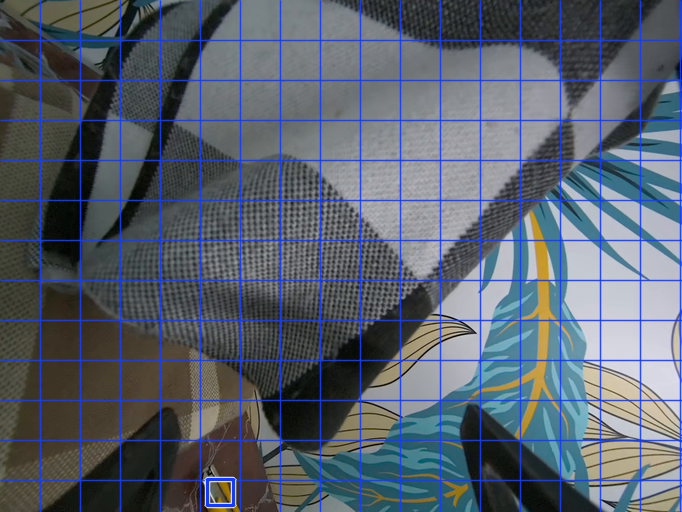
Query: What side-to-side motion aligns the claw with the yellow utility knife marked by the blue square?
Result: left: 4.1 inches
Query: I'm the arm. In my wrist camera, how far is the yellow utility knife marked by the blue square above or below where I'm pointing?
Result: down: 10.2 inches
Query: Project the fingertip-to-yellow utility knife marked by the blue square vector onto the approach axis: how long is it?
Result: about 4.0 inches
